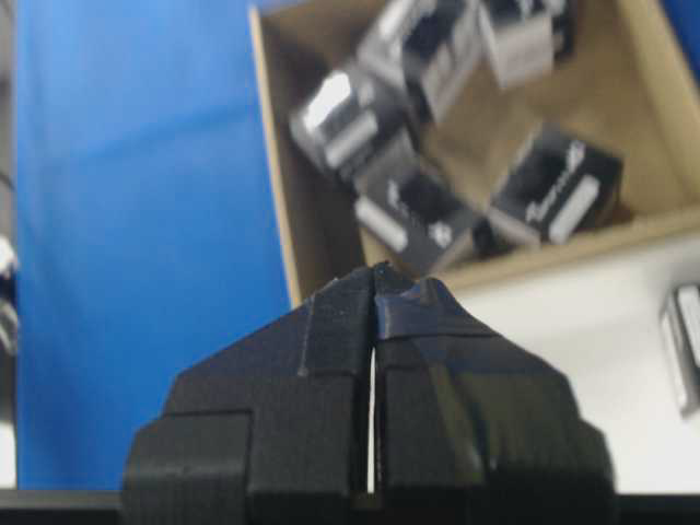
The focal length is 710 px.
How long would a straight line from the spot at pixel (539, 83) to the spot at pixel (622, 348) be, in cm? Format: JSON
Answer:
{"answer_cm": 17.1}
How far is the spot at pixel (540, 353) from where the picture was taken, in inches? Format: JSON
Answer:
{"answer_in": 14.9}
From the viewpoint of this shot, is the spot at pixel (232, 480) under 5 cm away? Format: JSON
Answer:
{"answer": false}
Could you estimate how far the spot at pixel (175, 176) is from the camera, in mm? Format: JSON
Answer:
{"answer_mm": 493}
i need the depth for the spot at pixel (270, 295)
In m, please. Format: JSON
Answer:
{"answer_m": 0.444}
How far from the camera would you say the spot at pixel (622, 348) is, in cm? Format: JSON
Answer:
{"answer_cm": 36.8}
